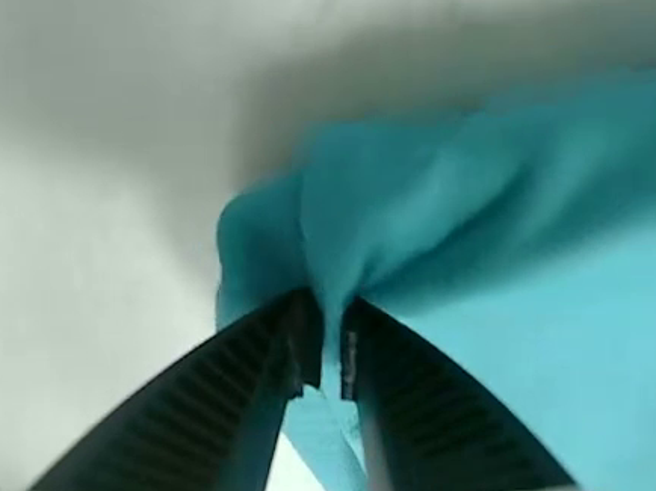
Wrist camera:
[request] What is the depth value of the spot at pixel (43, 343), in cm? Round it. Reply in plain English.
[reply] The range from the camera to the spot at pixel (43, 343) is 17 cm.
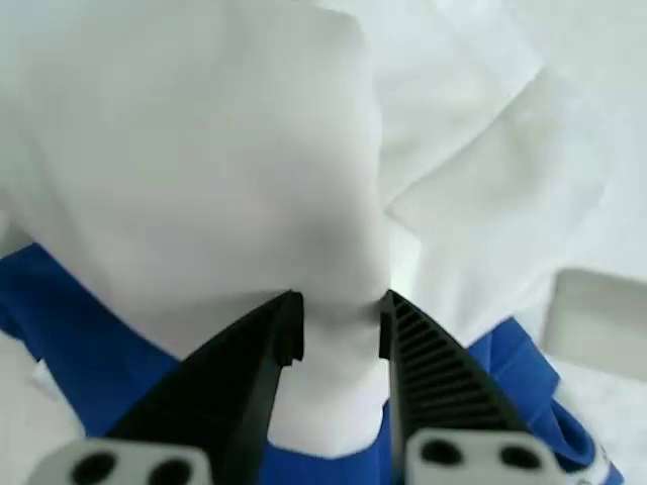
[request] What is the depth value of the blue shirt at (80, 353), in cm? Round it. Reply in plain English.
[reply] The range from the camera to the blue shirt at (80, 353) is 17 cm.
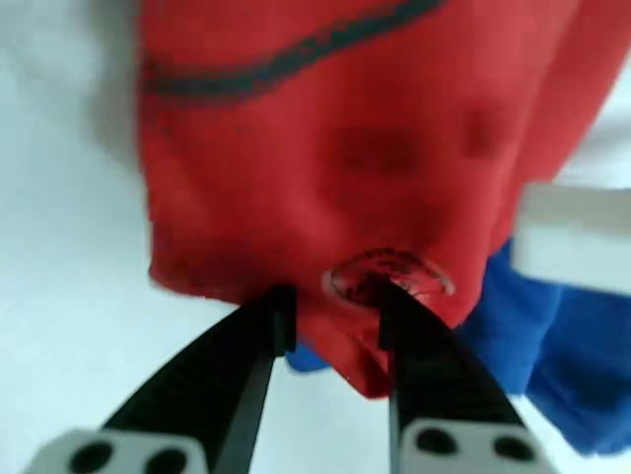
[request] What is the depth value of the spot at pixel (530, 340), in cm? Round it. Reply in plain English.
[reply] The range from the camera to the spot at pixel (530, 340) is 14 cm.
